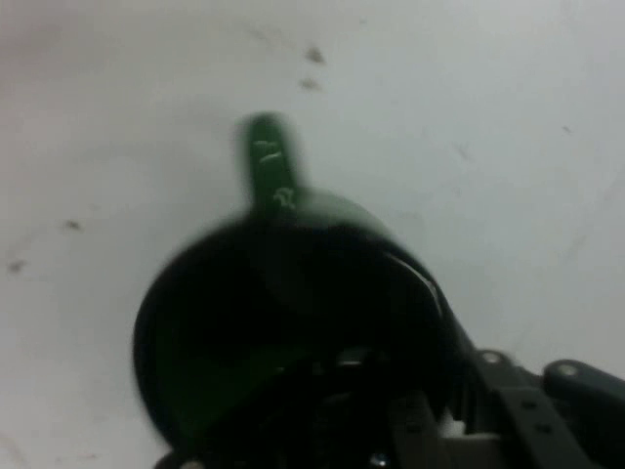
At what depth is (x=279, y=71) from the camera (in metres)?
0.249

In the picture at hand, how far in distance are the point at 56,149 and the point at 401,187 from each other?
15.6cm

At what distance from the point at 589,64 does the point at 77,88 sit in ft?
0.703

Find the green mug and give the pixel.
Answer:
[321,211]

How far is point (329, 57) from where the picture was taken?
0.805 ft

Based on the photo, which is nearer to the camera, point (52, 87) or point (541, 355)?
point (541, 355)

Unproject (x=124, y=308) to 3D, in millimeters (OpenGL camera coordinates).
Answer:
(-83, -33, -262)

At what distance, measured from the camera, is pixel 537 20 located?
230 mm

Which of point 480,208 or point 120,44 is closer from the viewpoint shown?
point 480,208

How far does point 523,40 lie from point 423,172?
0.063m

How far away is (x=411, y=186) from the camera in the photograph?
23.8 centimetres

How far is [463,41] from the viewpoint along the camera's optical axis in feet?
0.771

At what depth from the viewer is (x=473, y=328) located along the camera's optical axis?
9.19 inches

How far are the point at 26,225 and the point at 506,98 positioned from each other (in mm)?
215

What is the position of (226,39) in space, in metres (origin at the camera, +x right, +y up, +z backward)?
(-0.037, 0.083, -0.254)

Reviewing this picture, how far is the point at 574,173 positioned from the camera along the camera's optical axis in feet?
0.745

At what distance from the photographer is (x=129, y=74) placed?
10.33 inches
